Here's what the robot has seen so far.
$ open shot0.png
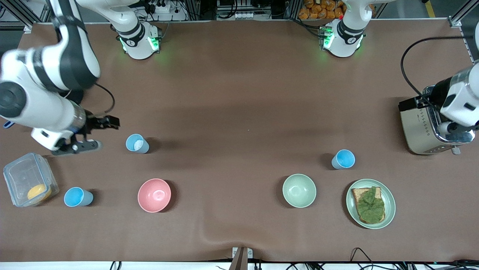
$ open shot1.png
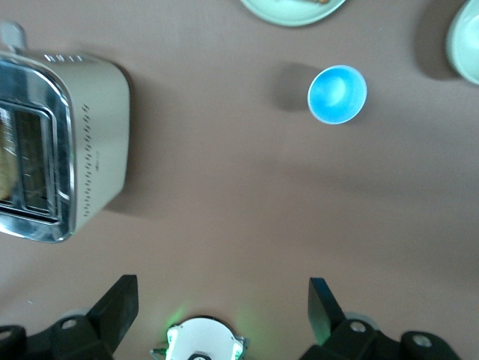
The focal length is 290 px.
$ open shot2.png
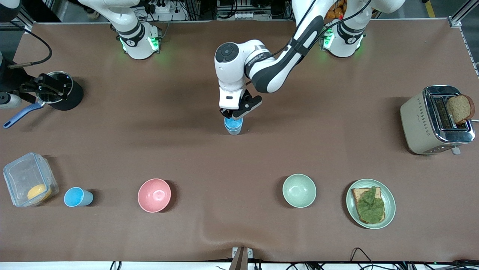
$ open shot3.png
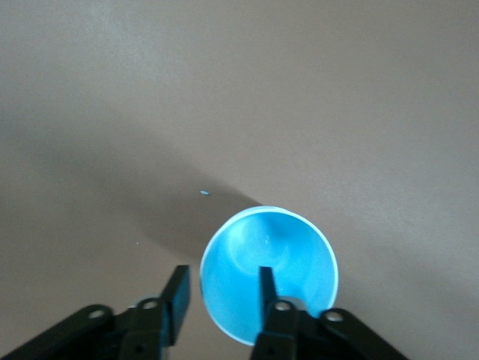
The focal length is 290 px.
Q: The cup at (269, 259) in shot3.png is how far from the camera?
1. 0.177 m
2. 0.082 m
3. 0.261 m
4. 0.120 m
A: 3.
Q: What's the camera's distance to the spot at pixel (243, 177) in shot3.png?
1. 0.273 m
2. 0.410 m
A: 1.
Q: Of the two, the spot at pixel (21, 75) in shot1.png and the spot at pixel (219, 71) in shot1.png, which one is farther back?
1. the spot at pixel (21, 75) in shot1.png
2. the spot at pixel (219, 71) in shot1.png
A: 2.
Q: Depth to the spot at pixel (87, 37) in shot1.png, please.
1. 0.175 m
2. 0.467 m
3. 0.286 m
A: 2.
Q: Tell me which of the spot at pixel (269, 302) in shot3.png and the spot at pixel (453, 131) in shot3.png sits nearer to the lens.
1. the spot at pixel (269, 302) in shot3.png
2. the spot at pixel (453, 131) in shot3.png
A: 1.
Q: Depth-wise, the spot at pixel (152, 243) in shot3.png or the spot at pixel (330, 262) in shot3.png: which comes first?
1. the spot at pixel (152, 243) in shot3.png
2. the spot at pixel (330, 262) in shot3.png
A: 2.
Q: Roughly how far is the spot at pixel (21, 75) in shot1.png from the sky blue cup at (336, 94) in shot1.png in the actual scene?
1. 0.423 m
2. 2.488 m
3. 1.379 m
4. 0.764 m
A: 1.
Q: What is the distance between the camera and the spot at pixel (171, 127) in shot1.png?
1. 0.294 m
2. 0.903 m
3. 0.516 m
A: 3.
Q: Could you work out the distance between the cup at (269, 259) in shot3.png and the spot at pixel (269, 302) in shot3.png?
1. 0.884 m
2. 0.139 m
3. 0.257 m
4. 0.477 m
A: 2.
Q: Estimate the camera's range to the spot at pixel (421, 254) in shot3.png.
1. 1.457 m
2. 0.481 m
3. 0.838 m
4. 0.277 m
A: 4.
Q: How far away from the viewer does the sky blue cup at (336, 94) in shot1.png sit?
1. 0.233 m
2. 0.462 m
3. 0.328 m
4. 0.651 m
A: 2.
